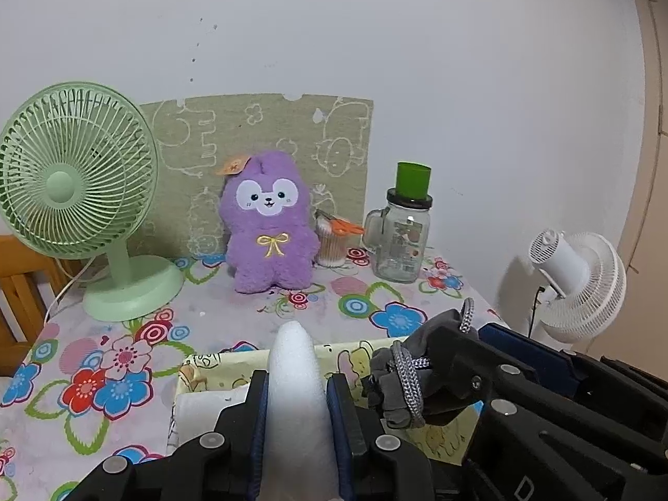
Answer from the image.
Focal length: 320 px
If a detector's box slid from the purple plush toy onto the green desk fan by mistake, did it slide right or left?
left
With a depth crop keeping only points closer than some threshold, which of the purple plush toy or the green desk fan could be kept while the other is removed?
the green desk fan
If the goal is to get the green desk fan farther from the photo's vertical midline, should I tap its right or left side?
right
